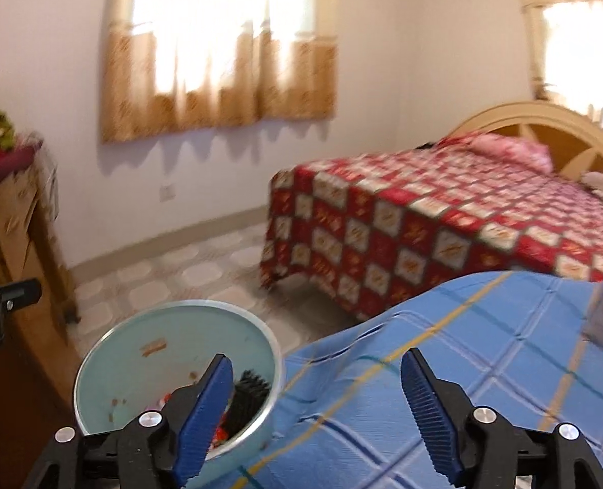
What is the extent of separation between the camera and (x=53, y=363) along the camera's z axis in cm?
44.3

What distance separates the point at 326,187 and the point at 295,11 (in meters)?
1.476

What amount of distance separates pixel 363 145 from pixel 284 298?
171.0cm

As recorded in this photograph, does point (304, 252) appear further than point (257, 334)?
Yes

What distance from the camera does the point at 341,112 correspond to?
224.5 centimetres

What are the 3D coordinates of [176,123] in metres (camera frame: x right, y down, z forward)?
(-0.625, -0.619, 1.413)

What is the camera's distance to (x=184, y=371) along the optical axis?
38.4 cm

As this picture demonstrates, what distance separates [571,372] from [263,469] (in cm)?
33.3

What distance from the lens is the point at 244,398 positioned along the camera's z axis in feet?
0.958

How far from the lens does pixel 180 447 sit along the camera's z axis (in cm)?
6.1

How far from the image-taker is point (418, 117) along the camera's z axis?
101.83 inches

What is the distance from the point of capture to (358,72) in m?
2.190

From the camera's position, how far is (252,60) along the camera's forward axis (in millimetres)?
1539

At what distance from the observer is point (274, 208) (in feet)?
3.861

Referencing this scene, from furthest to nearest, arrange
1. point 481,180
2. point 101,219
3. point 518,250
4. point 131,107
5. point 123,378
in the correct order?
1. point 101,219
2. point 131,107
3. point 481,180
4. point 518,250
5. point 123,378

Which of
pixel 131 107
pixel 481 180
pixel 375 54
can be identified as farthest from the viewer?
pixel 375 54

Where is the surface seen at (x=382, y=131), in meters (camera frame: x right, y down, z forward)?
(0.706, -1.023, 2.629)

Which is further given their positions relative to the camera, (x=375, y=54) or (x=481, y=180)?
(x=375, y=54)

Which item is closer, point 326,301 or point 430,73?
point 326,301

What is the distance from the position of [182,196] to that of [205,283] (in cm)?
57.2

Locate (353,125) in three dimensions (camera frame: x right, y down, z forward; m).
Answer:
(0.407, -0.961, 2.377)

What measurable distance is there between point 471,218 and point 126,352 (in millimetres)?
734

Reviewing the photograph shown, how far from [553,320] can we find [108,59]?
1744 millimetres
